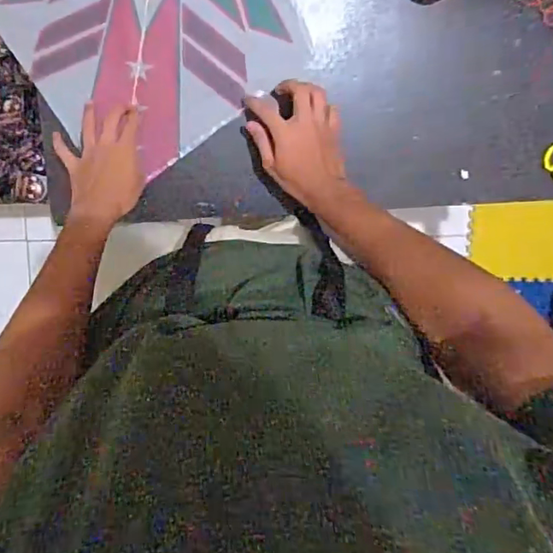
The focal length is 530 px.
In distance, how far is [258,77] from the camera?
25.87 inches

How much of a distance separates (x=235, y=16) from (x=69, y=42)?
0.219m

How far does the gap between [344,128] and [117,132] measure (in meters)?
0.292

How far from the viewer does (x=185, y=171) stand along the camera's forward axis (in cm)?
68.8

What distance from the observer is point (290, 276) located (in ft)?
1.620

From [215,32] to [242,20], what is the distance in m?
0.037

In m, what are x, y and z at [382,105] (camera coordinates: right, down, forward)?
(0.131, -0.232, 0.699)

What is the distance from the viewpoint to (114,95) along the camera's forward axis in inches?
25.05

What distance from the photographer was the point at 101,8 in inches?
24.04

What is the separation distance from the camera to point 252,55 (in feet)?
2.122

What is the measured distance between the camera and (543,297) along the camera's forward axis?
1.584m

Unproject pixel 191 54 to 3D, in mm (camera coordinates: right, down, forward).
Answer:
(-112, -293, 638)

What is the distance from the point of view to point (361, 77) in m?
0.671

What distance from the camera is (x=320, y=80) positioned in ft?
2.187

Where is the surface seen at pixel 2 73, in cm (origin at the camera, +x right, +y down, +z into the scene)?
(-51.2, -38.2, 86.1)
